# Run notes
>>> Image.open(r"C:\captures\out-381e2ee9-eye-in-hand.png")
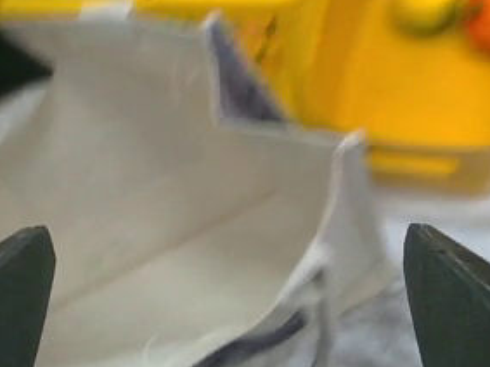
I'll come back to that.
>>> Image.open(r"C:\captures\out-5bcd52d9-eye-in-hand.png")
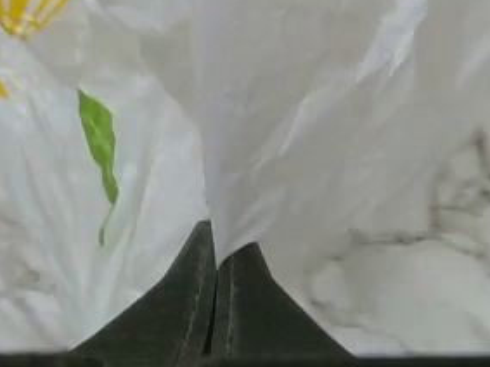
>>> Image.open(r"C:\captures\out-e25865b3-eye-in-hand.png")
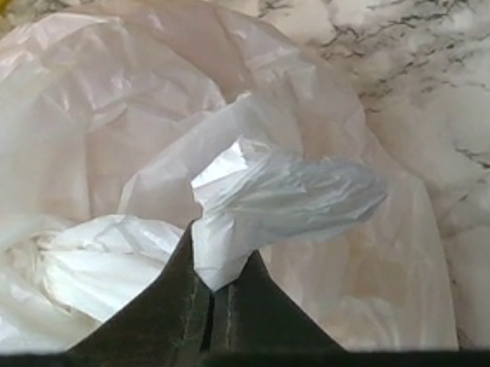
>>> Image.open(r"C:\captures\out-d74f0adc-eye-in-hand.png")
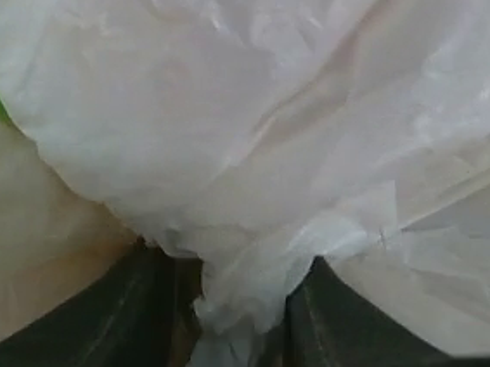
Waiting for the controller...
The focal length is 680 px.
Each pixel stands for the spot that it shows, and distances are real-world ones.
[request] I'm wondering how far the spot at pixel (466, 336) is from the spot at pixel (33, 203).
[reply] approx. 85 mm
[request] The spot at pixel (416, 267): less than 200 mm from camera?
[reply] yep
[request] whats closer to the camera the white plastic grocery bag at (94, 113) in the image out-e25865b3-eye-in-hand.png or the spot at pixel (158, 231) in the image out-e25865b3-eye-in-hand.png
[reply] the spot at pixel (158, 231) in the image out-e25865b3-eye-in-hand.png
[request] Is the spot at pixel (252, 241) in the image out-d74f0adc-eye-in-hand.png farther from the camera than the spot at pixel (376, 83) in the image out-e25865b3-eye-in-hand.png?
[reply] nope
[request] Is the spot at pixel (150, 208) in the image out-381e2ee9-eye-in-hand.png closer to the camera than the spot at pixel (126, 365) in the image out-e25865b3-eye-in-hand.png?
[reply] nope
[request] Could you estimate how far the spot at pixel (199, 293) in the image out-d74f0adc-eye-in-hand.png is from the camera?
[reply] approx. 129 mm
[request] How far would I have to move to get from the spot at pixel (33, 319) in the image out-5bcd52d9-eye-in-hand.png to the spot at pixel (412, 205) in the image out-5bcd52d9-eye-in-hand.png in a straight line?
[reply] approx. 192 mm
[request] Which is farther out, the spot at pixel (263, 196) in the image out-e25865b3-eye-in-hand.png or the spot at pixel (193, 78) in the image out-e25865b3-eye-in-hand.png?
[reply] the spot at pixel (193, 78) in the image out-e25865b3-eye-in-hand.png
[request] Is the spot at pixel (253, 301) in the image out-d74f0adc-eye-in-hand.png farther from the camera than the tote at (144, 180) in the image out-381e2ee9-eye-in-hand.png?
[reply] nope
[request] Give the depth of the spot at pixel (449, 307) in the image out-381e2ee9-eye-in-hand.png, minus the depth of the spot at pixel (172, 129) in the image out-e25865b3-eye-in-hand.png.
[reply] -100 mm
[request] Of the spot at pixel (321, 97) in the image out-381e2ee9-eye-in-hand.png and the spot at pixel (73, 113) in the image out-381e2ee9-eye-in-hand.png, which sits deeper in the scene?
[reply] the spot at pixel (321, 97) in the image out-381e2ee9-eye-in-hand.png
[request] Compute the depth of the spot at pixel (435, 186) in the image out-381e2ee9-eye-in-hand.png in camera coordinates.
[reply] approx. 661 mm
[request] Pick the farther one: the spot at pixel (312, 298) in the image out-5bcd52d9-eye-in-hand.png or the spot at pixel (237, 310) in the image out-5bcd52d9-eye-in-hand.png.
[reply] the spot at pixel (312, 298) in the image out-5bcd52d9-eye-in-hand.png
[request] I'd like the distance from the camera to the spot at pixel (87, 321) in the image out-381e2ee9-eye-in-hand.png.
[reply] approx. 556 mm
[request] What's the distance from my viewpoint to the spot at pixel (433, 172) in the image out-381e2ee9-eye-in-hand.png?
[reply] approx. 625 mm
